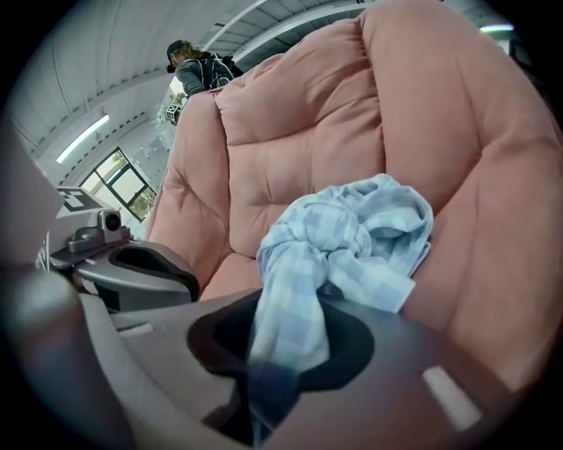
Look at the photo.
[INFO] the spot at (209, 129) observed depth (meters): 0.286
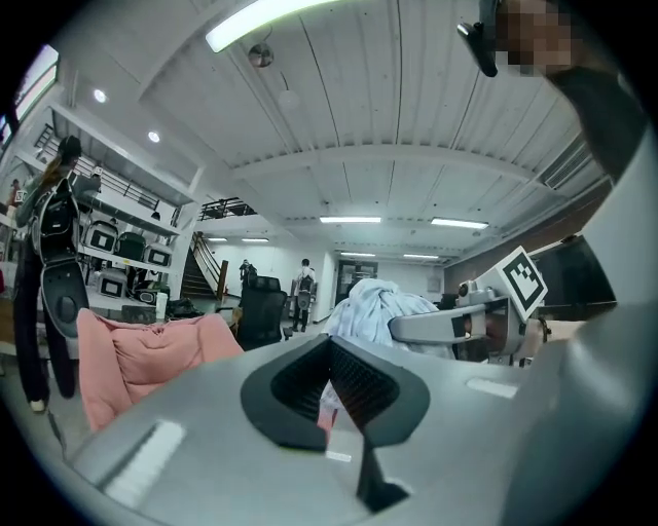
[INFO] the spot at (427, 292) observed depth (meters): 4.920
